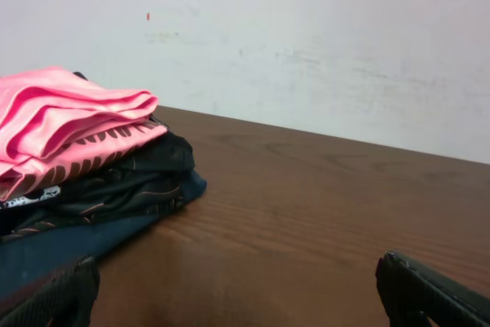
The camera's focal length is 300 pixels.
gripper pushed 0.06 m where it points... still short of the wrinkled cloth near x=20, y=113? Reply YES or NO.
YES
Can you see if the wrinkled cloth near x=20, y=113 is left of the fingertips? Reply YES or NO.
YES
